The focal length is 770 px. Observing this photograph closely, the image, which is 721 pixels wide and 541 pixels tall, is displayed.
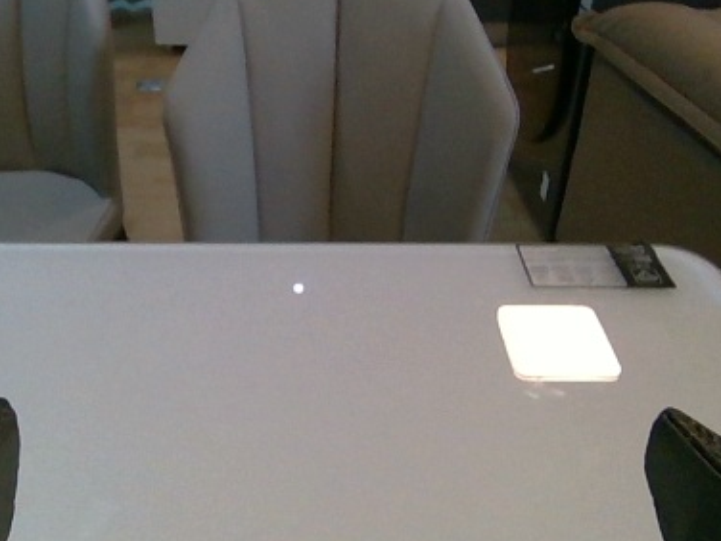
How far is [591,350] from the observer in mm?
698

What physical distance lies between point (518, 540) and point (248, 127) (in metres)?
0.66

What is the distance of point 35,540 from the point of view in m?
0.48

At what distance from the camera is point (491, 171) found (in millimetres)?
963

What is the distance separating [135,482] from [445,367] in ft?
0.91

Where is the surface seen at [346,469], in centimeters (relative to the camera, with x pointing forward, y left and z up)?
(56.1, 1.2, -14.5)

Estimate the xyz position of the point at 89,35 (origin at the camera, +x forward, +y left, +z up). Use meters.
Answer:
(1.170, 0.432, 0.376)

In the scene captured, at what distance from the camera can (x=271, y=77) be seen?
1003 millimetres

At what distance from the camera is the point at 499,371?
66.7 cm

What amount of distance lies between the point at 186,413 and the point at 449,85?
58.5 centimetres

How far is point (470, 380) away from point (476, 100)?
0.44m

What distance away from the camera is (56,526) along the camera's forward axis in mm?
493

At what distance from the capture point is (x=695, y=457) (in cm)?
9.5

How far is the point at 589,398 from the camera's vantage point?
64.7cm

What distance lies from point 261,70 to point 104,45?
1.171 feet

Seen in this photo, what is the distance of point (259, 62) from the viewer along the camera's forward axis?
99.7 cm

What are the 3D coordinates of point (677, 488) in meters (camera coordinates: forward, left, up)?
(0.098, -0.038, -0.026)

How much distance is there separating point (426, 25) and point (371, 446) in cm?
62.0
